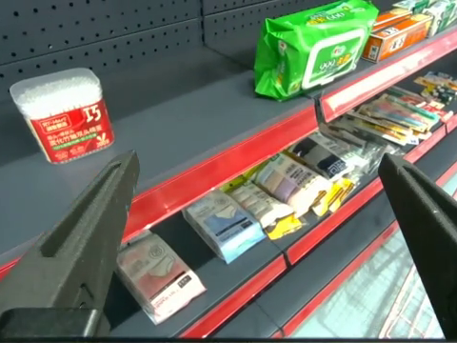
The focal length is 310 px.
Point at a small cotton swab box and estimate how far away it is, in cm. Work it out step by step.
Pixel: (59, 101)
Edges: (51, 74), (73, 158)
Apparent size = sqrt((73 - 51)^2 + (158 - 74)^2) = 87 px
Real size: about 9.9 cm
Depth = focal length * real size / apparent size = 310 * 9.9 / 87 = 35.3 cm
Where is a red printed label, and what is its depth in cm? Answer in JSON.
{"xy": [73, 133], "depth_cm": 36.2}
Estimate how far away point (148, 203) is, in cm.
35.1
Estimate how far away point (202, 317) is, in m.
0.654
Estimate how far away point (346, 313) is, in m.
1.138
